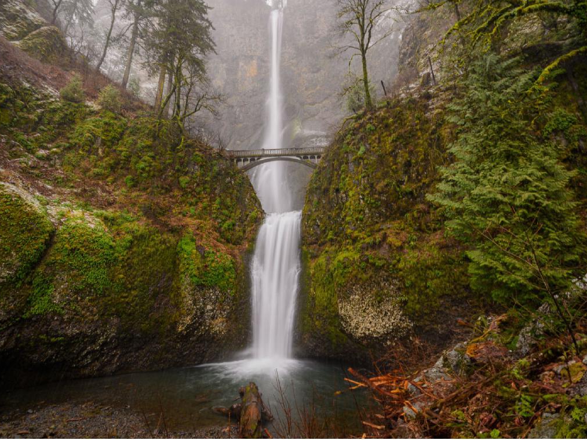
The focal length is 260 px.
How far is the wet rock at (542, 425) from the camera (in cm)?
219.9
